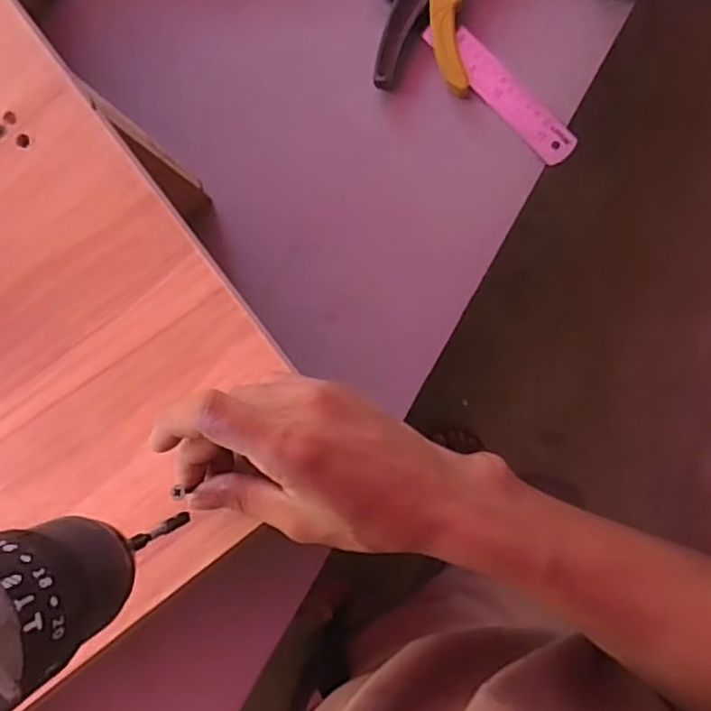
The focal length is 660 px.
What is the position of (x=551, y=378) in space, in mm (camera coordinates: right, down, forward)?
(390, 46, 1320)

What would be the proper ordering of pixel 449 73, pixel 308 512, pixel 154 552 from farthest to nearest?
pixel 449 73, pixel 154 552, pixel 308 512

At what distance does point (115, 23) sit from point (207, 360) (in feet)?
1.270

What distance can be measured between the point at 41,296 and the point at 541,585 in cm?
32.0

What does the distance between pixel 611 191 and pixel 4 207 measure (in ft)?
3.782

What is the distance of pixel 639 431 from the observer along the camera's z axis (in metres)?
1.268

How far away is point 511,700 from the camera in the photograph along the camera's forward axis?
12.11 inches

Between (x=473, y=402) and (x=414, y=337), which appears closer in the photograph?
(x=414, y=337)

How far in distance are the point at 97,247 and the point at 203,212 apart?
19.3 cm

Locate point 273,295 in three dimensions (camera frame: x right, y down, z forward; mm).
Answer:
(-70, -51, 567)

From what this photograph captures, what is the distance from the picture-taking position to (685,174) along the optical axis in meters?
1.264

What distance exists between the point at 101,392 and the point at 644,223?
1168 millimetres

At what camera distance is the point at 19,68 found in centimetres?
39.9

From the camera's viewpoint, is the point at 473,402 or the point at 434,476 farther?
the point at 473,402

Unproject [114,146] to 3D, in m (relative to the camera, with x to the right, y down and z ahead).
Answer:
(-0.141, -0.122, 0.388)

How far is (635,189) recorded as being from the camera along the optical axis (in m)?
1.269

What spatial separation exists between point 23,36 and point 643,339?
1.162 m

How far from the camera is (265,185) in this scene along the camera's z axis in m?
0.577

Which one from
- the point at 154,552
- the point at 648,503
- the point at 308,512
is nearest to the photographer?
the point at 308,512

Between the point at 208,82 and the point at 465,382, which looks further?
the point at 465,382

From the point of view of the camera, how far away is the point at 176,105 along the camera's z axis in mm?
579

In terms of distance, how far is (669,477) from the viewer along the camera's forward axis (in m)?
1.249

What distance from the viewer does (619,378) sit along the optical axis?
1.286 m
